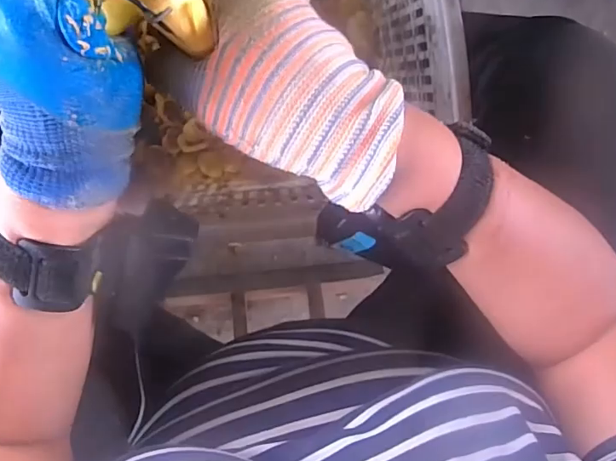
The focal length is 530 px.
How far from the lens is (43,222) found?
0.21m

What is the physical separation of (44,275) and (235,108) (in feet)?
0.37

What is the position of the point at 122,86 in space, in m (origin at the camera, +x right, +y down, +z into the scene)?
(-0.077, -0.061, 0.206)

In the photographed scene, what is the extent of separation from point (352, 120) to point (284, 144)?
30 mm

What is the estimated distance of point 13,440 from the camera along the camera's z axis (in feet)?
0.78

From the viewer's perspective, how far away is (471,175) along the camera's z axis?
230mm

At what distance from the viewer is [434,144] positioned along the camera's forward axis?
0.750 ft

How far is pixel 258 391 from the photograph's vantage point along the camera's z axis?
0.32 m

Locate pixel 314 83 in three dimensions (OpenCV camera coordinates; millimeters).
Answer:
(4, -60, 209)

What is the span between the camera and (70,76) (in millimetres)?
172

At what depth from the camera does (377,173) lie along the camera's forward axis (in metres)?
0.22

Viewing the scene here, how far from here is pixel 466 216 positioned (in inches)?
9.28

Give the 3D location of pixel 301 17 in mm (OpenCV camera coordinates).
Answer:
(-1, -90, 211)

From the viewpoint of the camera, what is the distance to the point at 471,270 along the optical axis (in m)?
0.26
